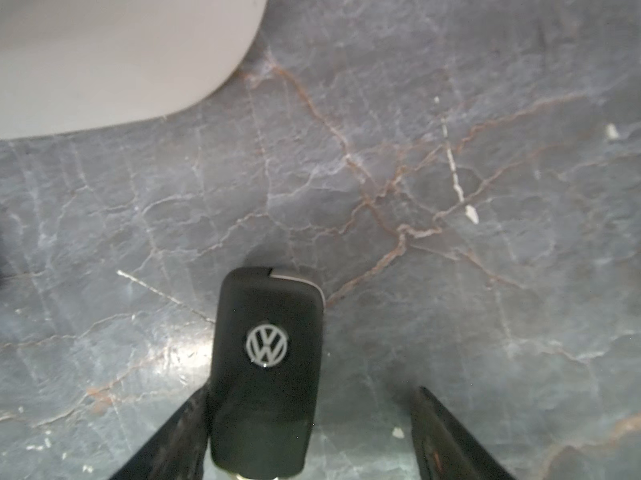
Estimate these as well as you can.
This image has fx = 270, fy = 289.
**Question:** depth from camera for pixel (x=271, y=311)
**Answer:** 7.7 cm.

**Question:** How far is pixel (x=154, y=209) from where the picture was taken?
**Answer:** 8.9 cm.

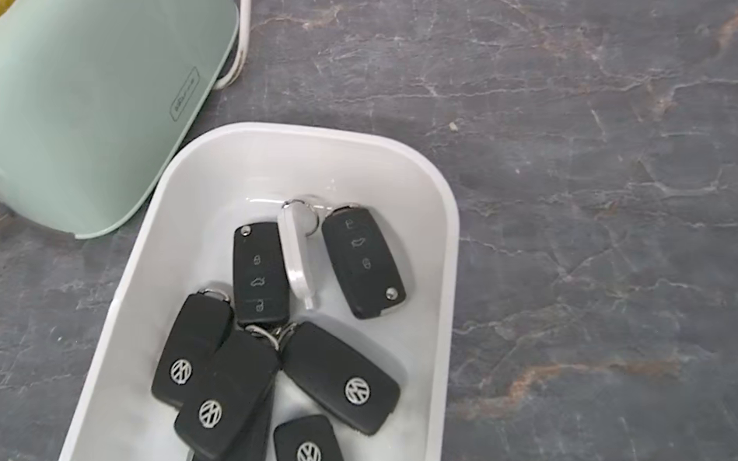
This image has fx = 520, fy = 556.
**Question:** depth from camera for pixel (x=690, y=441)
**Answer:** 30.8 cm.

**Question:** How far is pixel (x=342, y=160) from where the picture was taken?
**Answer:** 31.7 cm.

